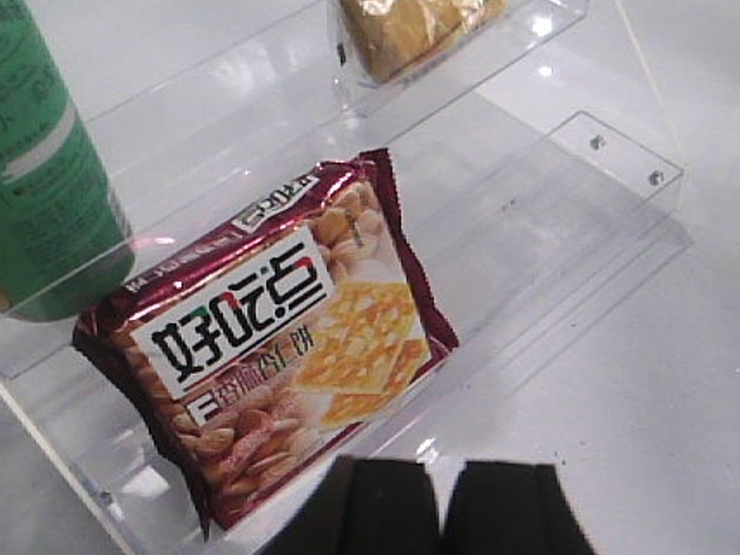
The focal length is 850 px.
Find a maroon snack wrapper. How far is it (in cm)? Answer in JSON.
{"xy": [268, 338], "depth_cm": 34.6}
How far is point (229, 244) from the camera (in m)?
0.34
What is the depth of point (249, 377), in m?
0.35
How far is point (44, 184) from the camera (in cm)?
30.0
